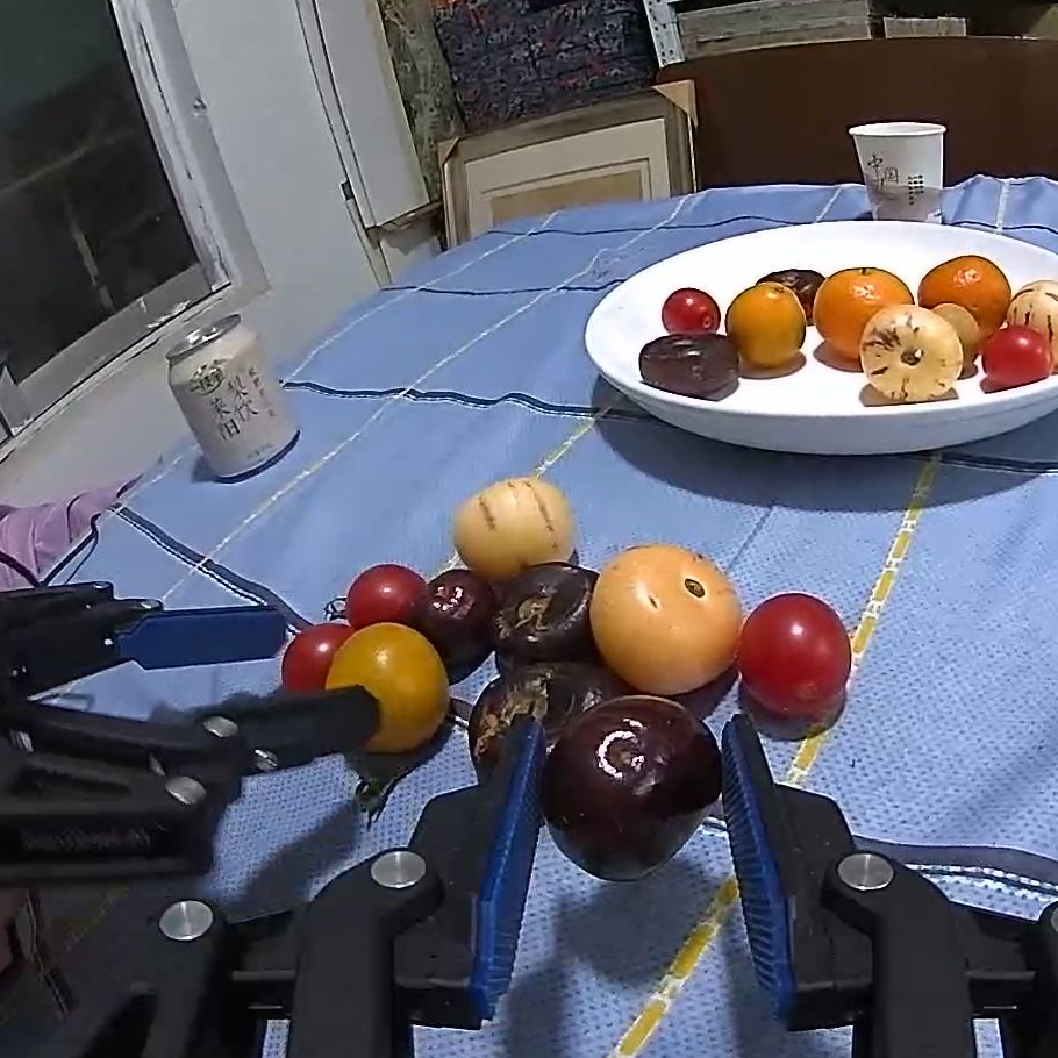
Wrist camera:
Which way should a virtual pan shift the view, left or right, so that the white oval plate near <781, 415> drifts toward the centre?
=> right
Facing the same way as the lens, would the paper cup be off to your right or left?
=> right
